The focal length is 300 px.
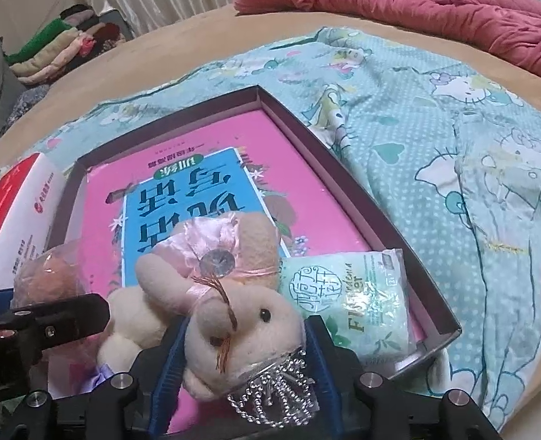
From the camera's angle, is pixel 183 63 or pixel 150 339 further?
pixel 183 63

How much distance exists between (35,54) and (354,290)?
7.086 ft

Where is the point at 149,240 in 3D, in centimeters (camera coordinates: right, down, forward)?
(-9.3, 1.5, 21.8)

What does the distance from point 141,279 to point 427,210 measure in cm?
17.9

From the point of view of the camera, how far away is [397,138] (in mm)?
243

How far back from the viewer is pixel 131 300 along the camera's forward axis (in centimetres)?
13.6

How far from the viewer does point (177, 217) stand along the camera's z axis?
0.747 ft

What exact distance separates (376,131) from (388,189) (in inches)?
3.18

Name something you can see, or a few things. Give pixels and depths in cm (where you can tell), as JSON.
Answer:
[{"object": "pink quilt", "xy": [474, 19]}, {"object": "blue cartoon-cat sheet", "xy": [474, 165], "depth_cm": 20.1}, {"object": "shiny silver bead chain", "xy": [279, 394]}, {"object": "dark shallow box", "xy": [377, 214], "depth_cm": 16.3}, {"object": "cream bunny toy", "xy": [236, 316], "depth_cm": 9.5}]

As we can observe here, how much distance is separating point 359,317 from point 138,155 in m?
0.29

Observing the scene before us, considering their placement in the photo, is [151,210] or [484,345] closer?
[484,345]

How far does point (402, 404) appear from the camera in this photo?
6.1 centimetres

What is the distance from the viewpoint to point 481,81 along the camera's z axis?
294mm

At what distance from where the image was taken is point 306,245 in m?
0.19

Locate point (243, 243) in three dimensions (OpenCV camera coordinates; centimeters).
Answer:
(-1.1, 1.0, 12.7)

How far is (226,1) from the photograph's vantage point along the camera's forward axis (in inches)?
89.38

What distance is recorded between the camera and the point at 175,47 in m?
0.77

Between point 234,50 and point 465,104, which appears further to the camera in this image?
point 234,50
